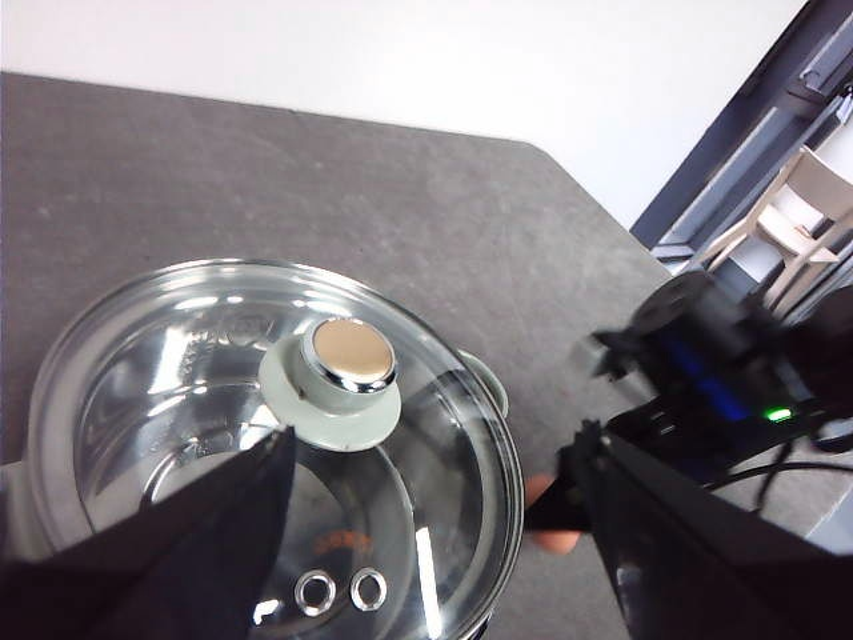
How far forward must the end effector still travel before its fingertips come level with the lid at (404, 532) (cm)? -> The lid at (404, 532) is 19.0cm ahead.
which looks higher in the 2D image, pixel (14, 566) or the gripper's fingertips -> The gripper's fingertips are higher in the 2D image.
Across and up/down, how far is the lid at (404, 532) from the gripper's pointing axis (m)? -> Aligning the claw with the lid at (404, 532) in the gripper's frame takes 0.020m to the left and 0.182m down.
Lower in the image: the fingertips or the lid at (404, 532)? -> In the image, the lid at (404, 532) appears lower than the fingertips.
